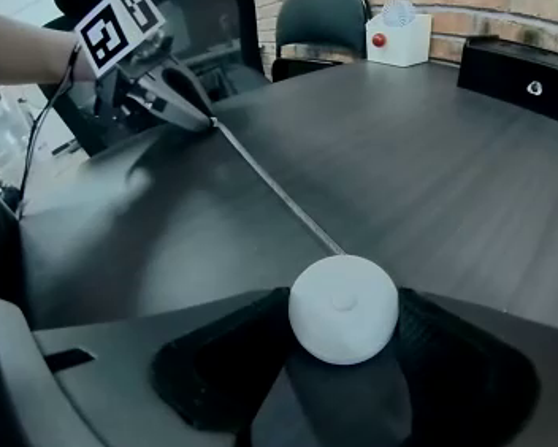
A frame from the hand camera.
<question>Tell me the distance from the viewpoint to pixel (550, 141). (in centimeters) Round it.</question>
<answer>around 14 cm</answer>
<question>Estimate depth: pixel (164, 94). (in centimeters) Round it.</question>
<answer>around 25 cm</answer>
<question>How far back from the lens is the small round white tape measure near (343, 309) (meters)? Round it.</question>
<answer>around 0.10 m</answer>
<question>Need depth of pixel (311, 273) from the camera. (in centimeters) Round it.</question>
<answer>around 11 cm</answer>
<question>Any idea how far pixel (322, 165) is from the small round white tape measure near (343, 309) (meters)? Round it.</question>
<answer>around 0.14 m</answer>
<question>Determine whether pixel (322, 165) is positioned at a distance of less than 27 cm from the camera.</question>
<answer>yes</answer>
